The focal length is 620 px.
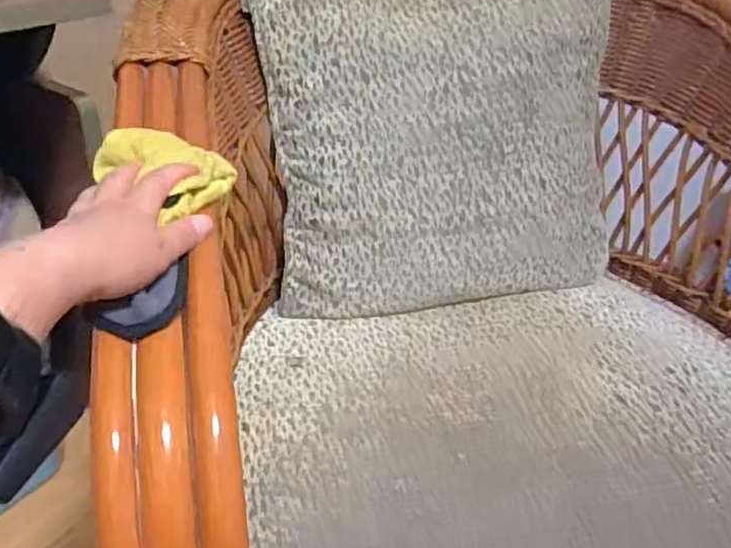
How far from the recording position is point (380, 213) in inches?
26.71

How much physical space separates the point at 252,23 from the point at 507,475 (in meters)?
0.54

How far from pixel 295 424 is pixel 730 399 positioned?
442 mm

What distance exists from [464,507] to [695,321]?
1.476 ft

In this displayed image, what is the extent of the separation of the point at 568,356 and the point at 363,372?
219 mm

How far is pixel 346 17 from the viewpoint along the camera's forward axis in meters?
0.67

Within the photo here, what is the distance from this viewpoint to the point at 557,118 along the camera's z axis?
0.71 metres

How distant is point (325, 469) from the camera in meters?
0.54

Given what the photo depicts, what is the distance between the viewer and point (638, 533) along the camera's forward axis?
1.676ft

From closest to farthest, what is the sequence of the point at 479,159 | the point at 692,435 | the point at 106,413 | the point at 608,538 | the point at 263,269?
the point at 106,413 → the point at 608,538 → the point at 692,435 → the point at 479,159 → the point at 263,269

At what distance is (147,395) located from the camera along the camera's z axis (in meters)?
0.37

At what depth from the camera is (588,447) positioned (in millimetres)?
578

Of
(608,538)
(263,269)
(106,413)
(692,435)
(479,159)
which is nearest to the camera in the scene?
(106,413)

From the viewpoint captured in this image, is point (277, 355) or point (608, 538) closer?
point (608, 538)

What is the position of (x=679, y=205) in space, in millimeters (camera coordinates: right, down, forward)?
(411, -90, 825)

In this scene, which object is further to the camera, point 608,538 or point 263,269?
point 263,269

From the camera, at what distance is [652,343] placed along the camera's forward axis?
713 millimetres

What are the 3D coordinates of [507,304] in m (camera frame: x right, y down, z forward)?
(0.171, 0.036, 0.758)

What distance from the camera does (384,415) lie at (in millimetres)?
594

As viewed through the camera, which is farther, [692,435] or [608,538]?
[692,435]

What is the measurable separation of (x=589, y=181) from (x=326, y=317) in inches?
14.11

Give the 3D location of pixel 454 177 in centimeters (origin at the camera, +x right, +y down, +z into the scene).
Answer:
(9.8, -10.7, 68.1)

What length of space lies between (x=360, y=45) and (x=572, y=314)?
39.2 cm
